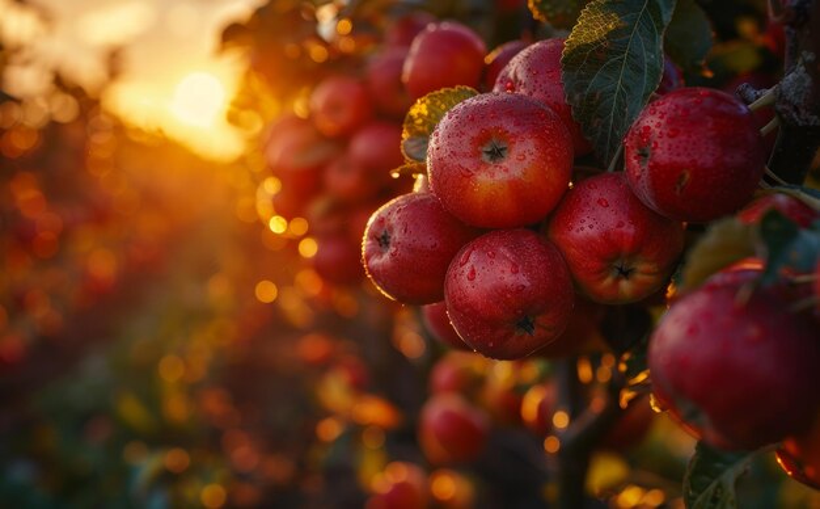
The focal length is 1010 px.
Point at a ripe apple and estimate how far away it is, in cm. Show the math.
Position in the image: (499, 160)
Edges: (427, 162), (571, 159)
Apparent span = sqrt((571 - 427)^2 + (162 - 159)^2) = 144 px
Real span: about 6.7 cm
Distance = focal length * real span / apparent span = 1010 * 6.7 / 144 = 47.0 cm
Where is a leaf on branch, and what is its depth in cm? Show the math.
Position in the image: (428, 120)
Edges: (402, 154), (455, 87)
Apparent span = sqrt((455 - 402)^2 + (154 - 87)^2) = 85 px
Real span: about 4.5 cm
Distance = focal length * real span / apparent span = 1010 * 4.5 / 85 = 53.5 cm
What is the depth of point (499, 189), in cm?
46.7
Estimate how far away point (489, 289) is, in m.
0.458
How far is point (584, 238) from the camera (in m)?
0.464
